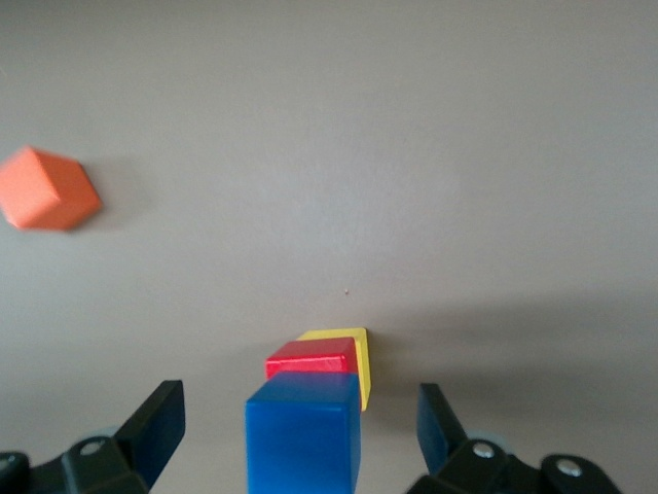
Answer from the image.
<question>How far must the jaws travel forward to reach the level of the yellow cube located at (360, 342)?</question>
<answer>Along the tool axis, the yellow cube located at (360, 342) sits beyond the tool tip by 4.8 inches.</answer>
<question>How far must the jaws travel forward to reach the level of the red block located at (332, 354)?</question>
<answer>Along the tool axis, the red block located at (332, 354) sits beyond the tool tip by 2.8 inches.</answer>
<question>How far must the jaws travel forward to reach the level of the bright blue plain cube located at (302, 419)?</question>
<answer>Along the tool axis, the bright blue plain cube located at (302, 419) sits beyond the tool tip by 0.7 inches.</answer>
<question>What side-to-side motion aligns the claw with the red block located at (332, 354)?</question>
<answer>To be in line with the red block located at (332, 354), the fingertips should slide 0.5 inches to the right.</answer>
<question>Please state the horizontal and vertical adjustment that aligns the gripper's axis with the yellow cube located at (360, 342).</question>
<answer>To line the gripper up with the yellow cube located at (360, 342) in its own frame, it should move 1.3 inches to the right and 0.9 inches down.</answer>
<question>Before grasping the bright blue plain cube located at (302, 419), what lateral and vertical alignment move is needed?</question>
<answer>The in-plane displacement between the gripper axis and the bright blue plain cube located at (302, 419) amounts to 0.1 inches to the left and 0.9 inches down.</answer>
